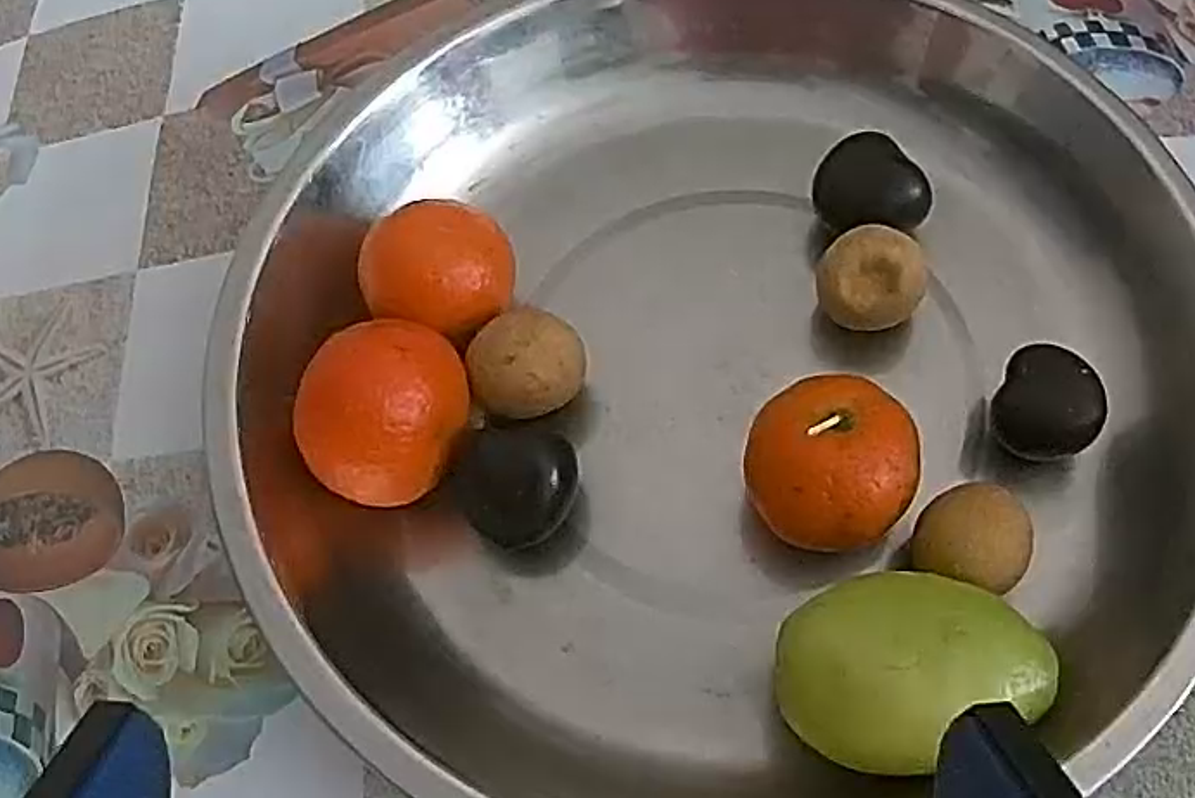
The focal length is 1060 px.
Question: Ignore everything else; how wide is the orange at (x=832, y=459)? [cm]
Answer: 3.6 cm.

